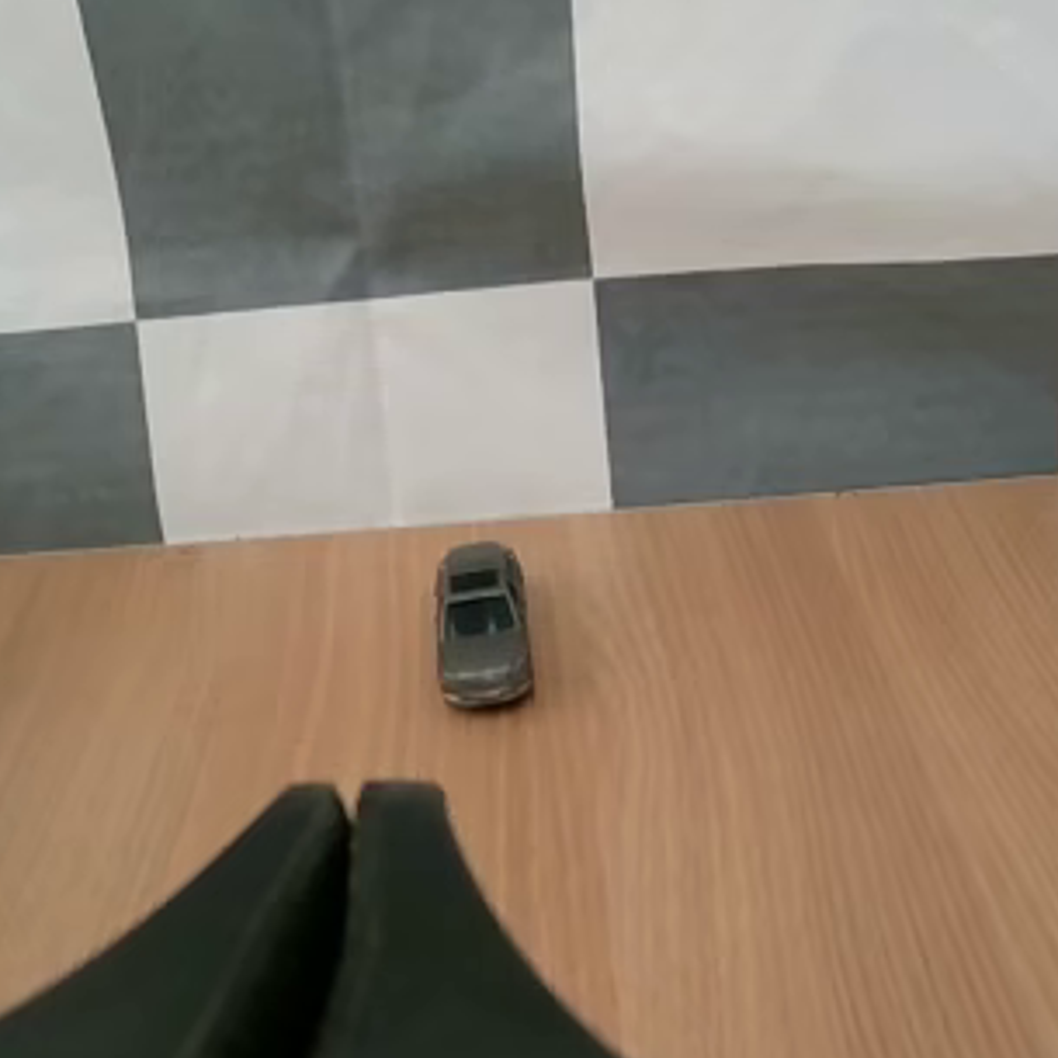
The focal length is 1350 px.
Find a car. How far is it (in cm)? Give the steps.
Position in the image: (480, 577)
Edges: (439, 627), (525, 621)
Apparent size = sqrt((525 - 439)^2 + (627 - 621)^2) = 86 px
Actual size ≈ 2.4 cm
Depth = focal length * actual size / apparent size = 1350 * 2.4 / 86 = 37.7 cm
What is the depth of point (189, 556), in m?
0.458
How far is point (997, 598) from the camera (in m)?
0.400
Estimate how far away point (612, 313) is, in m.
0.452
